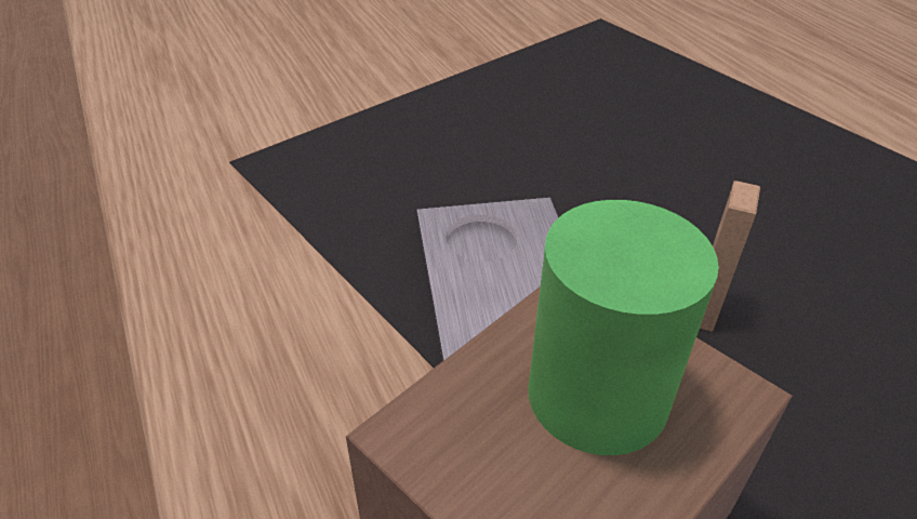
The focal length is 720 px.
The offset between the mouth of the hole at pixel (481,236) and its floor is 0.5 cm.
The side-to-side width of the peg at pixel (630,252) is 4.2 cm.
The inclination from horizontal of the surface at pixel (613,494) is 0 degrees.
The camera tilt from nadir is 48 degrees.
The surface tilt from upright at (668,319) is 0 degrees.
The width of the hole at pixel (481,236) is 3.6 cm.
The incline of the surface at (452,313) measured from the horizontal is 0 degrees.
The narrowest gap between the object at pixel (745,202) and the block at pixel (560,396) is 6.9 cm.
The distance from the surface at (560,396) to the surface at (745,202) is 14.0 cm.
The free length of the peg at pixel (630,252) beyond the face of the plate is 5.7 cm.
